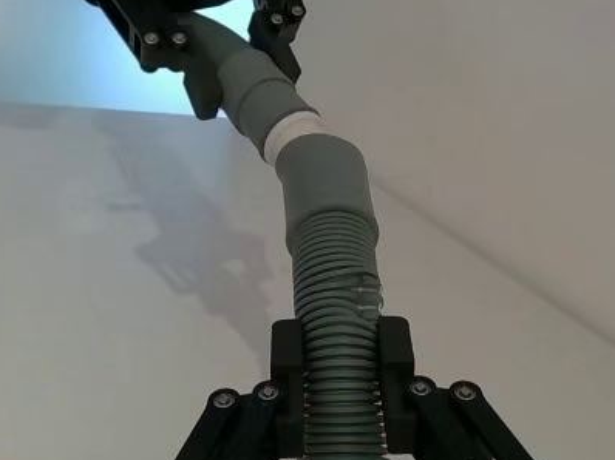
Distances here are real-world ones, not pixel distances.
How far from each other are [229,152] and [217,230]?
17.0cm

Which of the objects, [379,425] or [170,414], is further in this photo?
[170,414]

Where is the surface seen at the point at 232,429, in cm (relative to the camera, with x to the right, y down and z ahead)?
(-1.7, 4.7, 14.0)

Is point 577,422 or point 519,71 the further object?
point 519,71

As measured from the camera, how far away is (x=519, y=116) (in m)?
0.493

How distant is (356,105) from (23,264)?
1.369 feet

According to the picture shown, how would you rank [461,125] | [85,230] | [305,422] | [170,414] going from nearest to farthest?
[305,422], [170,414], [85,230], [461,125]

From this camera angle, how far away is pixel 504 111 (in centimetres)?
50.7

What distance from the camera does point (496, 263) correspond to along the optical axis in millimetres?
501

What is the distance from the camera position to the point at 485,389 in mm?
339

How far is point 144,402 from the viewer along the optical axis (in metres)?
0.281

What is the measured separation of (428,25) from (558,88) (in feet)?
0.520

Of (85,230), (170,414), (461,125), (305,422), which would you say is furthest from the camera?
(461,125)

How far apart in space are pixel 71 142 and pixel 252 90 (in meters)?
0.358

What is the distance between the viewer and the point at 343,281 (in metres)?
0.163

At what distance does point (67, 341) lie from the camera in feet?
1.011

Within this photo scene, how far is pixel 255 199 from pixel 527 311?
0.235 metres

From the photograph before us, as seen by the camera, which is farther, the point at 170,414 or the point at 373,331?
the point at 170,414

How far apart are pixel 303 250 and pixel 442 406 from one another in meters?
0.058

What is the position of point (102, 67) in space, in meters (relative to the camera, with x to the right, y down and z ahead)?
(-0.225, -0.179, 0.680)

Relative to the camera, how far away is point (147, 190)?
481mm

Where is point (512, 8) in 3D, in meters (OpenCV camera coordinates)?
(0.165, -0.179, 0.493)

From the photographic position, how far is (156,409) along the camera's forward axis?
0.913 feet
